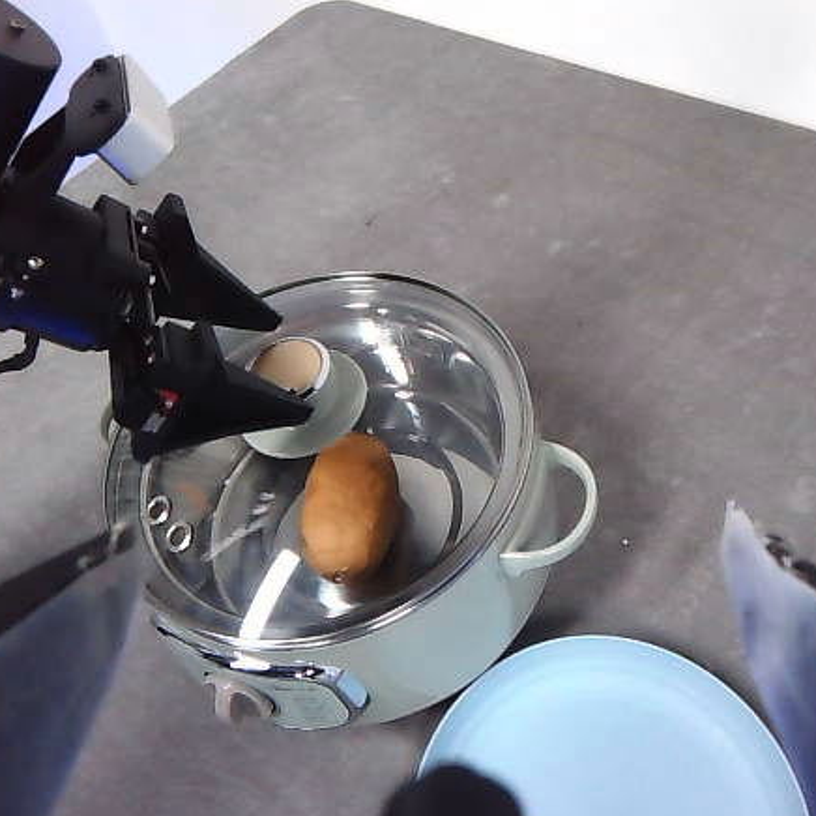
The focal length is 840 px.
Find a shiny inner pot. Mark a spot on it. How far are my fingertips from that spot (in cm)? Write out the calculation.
Where the fingertips would meet: at (438, 547), depth ≈ 13.4 cm
Shiny inner pot: at (214, 508), depth ≈ 54.4 cm
Ahead = object depth − fingertip depth = 54.4 − 13.4 = 41.0 cm
Right of the fingertips ≈ -14.5 cm
Down from the fingertips ≈ 5.4 cm
Straight-line distance = √(ahead² + right² + down²) = √(41.0² + (-14.5)² + 5.4²) = 43.8 cm
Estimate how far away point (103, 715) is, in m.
0.532
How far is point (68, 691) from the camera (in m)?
0.106
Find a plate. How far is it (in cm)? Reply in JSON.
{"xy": [609, 734], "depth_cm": 47.0}
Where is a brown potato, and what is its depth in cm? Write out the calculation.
Position in the image: (352, 491)
Edges: (304, 509), (399, 509)
Size in the image = 399 − 304 = 95 px
Real size ≈ 5.4 cm
Distance = focal length × real size ÷ size in the image = 840 × 5.4 ÷ 95 = 47.7 cm
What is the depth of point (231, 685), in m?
0.424
